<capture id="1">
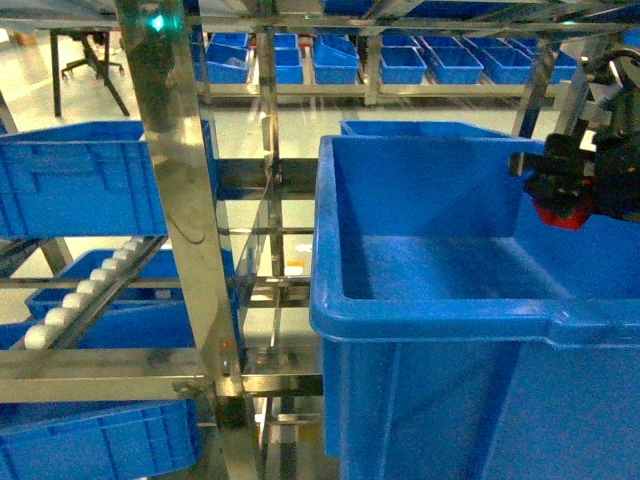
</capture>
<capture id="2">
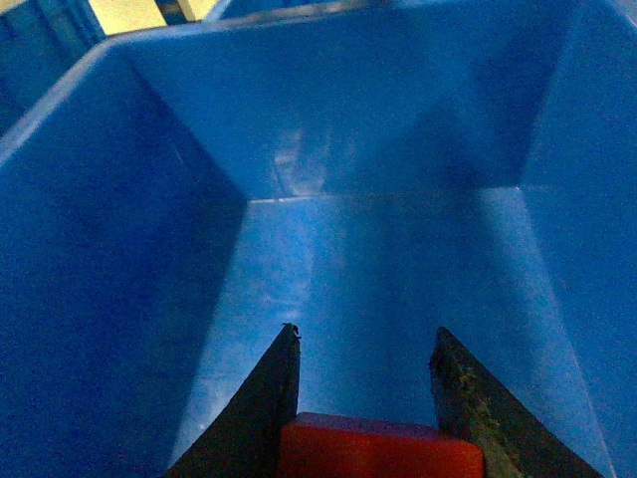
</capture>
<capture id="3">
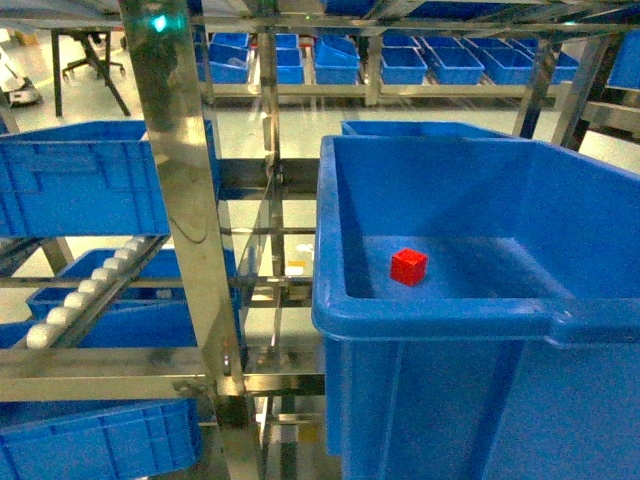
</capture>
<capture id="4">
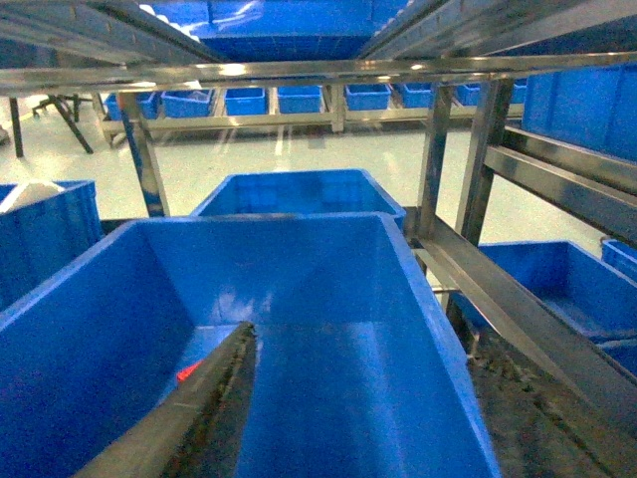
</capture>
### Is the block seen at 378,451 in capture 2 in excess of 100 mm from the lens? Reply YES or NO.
NO.

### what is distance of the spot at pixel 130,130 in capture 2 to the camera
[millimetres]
Approximately 304 mm.

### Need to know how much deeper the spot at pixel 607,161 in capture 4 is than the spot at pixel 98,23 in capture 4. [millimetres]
Depth difference is 359 mm.

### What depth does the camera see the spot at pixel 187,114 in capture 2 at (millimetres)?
348 mm or so.

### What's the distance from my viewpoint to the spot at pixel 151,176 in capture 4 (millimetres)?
I'd estimate 894 mm.

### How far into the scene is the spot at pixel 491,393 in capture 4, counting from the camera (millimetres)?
It's roughly 89 mm from the lens.

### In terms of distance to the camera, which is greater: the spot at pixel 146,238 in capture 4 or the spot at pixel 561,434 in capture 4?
It's the spot at pixel 146,238 in capture 4.

